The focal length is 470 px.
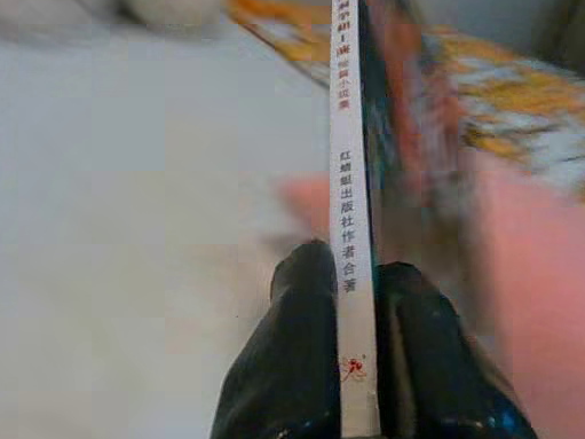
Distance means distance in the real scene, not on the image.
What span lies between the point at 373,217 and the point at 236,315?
311 millimetres

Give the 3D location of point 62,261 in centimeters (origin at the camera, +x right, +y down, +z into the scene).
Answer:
(-19.5, 3.6, 40.4)

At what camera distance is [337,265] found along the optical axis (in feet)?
0.294

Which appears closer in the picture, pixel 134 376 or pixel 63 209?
pixel 134 376

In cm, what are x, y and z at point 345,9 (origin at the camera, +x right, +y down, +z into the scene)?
(1.5, -5.9, 13.1)

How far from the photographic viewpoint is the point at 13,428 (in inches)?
11.23

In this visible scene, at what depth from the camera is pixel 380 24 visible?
0.483 feet

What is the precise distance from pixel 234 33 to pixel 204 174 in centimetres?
56.6

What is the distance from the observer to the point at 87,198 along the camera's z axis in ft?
1.567

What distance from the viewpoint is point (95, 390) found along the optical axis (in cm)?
31.6

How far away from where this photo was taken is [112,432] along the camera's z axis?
11.54 inches

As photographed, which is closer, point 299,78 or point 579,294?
point 579,294

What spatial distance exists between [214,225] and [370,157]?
0.385m

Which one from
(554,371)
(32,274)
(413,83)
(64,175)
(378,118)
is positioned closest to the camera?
(378,118)

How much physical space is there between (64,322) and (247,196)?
23.9 centimetres

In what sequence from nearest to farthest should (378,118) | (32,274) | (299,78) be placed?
(378,118) → (32,274) → (299,78)

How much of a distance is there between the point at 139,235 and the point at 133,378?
15.9 centimetres

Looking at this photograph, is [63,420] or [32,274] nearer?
[63,420]

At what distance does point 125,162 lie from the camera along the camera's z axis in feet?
1.784

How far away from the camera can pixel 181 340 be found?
361mm

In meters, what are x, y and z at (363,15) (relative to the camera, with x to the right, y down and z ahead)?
(0.020, -0.058, 0.133)

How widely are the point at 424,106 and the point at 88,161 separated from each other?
450 mm

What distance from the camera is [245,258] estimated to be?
0.451 metres
